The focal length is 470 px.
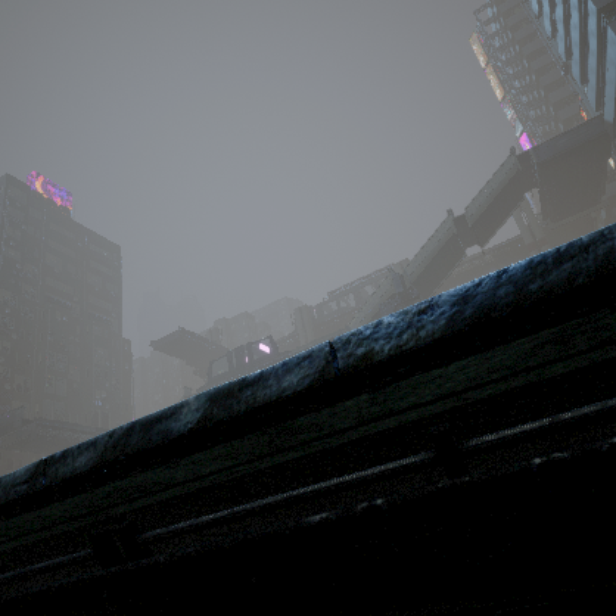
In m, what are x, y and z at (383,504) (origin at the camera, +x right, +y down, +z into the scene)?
(0.33, 0.84, 1.91)

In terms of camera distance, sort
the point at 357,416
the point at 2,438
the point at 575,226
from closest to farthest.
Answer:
the point at 357,416 → the point at 2,438 → the point at 575,226

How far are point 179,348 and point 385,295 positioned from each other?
3251 cm

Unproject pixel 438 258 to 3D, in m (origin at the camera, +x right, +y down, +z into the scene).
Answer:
(11.76, -4.14, 42.16)

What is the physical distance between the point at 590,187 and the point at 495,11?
40813mm

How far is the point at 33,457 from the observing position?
4924 centimetres

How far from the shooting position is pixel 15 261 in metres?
57.0

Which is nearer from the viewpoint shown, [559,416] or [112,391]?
[559,416]

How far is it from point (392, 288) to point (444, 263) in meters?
5.85

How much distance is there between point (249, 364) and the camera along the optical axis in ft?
154

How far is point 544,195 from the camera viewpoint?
4477cm

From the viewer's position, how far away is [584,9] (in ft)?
110

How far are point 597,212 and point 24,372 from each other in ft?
228

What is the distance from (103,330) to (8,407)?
1740 centimetres

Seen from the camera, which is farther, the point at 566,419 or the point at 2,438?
the point at 2,438

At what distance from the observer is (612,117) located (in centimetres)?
3432

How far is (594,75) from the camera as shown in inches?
1372

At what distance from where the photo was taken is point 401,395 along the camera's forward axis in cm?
187

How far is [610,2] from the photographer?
30.1 m

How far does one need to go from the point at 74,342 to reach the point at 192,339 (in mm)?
14412

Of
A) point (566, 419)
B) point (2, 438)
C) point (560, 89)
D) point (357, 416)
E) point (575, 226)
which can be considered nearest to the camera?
point (566, 419)

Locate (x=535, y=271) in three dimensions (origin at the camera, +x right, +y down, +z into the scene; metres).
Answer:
(0.55, -0.08, 1.12)
